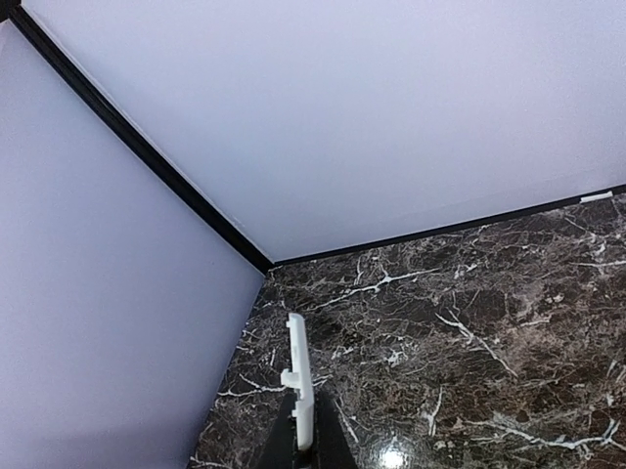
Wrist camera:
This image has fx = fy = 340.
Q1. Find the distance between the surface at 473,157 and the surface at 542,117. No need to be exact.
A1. Somewhere around 5 inches.

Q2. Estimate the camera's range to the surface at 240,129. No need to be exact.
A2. Close to 24 inches.

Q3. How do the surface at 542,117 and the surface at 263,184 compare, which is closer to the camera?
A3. The surface at 542,117, by the look of it.

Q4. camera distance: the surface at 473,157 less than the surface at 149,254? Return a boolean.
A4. true

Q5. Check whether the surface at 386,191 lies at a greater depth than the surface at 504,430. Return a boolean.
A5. true

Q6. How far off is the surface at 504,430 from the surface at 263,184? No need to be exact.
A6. I'd say 24 inches.

